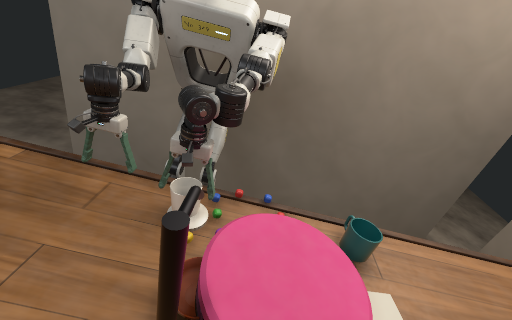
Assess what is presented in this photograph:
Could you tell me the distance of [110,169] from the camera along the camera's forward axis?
0.850 m

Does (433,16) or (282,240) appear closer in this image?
(282,240)

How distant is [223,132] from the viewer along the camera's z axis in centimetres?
144.1

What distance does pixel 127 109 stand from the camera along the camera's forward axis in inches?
72.24

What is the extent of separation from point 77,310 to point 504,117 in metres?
2.405

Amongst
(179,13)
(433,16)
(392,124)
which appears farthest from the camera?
(392,124)

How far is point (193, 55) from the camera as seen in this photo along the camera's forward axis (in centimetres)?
127.4

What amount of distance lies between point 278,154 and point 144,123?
1.073 meters

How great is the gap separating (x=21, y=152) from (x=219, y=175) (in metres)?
1.337

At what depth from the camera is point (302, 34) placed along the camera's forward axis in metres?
1.493

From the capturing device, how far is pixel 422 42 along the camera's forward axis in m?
1.459

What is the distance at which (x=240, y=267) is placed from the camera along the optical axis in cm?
51.4

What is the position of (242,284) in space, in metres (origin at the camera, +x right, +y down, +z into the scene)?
(-0.027, 0.249, 0.482)

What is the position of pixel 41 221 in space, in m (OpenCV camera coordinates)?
(-0.553, 0.159, 0.623)

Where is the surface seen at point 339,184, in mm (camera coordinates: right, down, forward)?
(691, 203, 1999)

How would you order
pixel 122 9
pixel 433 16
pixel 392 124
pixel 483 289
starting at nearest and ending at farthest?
pixel 483 289
pixel 433 16
pixel 122 9
pixel 392 124

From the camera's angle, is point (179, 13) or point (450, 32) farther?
point (450, 32)

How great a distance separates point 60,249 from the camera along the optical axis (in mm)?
573

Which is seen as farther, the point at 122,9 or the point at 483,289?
the point at 122,9

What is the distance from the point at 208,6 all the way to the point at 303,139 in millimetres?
1125

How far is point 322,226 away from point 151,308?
0.581 metres

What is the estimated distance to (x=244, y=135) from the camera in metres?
1.857

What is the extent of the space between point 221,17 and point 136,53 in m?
0.366
